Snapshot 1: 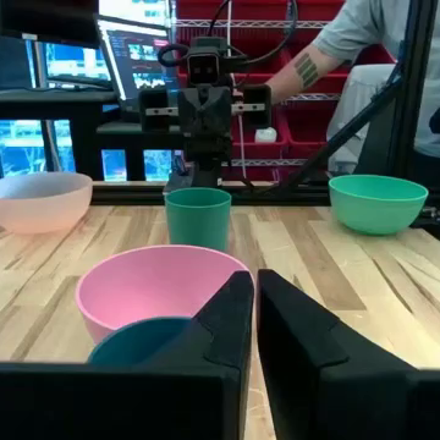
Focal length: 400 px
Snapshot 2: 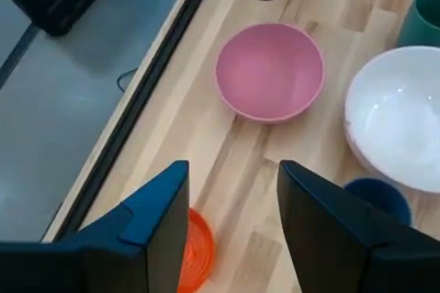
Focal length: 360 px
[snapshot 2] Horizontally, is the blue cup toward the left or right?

Right.

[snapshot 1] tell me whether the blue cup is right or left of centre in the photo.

Left.

